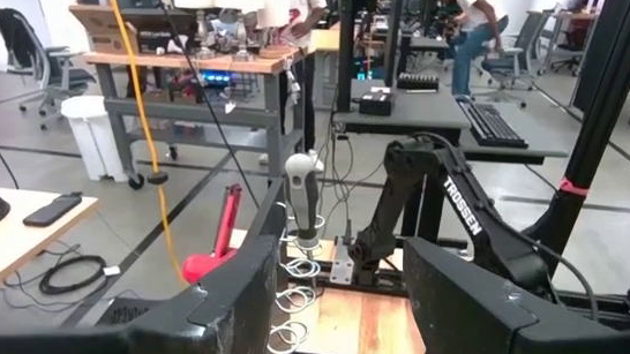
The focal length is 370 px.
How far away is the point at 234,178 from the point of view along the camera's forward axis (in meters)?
3.258

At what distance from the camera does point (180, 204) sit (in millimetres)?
2870

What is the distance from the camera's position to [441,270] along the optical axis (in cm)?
8.2

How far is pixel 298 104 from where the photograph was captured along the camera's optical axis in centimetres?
282.0

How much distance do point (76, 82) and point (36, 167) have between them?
4.089 feet

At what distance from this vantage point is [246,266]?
0.081 meters

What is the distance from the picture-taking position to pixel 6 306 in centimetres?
192.5

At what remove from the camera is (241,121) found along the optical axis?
7.759 ft

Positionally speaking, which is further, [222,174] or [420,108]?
[222,174]

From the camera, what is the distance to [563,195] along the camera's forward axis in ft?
2.340

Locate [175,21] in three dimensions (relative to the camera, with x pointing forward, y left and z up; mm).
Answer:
(2384, 882, 986)

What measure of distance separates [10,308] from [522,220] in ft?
10.543

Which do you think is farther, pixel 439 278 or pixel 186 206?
pixel 186 206

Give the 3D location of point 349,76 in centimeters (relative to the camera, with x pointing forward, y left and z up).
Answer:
(134.0, -12.1, 35.5)

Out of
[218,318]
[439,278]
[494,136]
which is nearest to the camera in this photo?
[218,318]

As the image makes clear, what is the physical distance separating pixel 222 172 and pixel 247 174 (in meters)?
0.302

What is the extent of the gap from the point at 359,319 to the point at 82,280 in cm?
194.1

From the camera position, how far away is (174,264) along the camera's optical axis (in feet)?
7.486

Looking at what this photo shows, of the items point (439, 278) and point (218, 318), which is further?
point (439, 278)

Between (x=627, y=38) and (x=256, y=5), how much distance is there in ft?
5.950

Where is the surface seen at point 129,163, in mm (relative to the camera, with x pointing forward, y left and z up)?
(3111, 1549, 114)

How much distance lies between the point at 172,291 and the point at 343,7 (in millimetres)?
1722

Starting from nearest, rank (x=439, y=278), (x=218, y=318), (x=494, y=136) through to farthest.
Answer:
(x=218, y=318)
(x=439, y=278)
(x=494, y=136)
